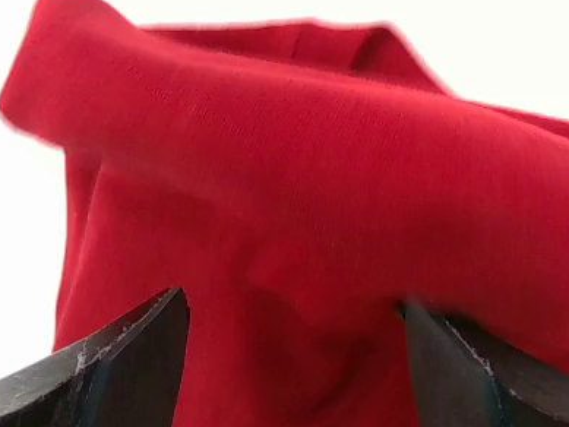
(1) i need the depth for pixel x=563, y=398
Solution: Roughly 74 mm.
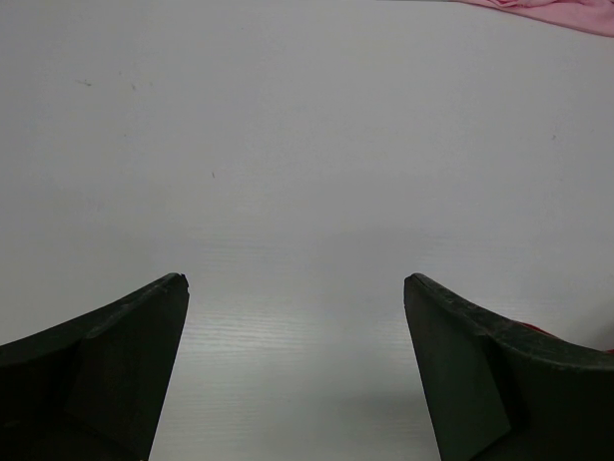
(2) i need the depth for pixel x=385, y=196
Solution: Roughly 394 mm.
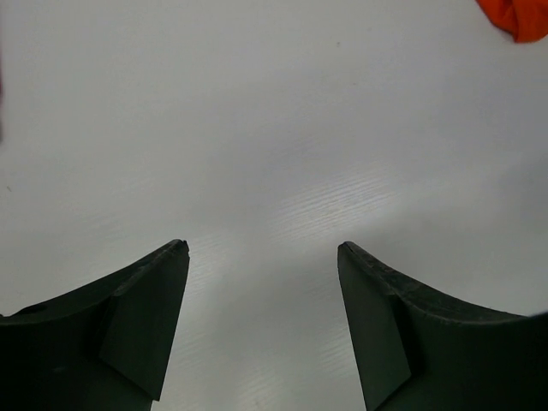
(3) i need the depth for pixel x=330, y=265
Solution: Roughly 331 mm.
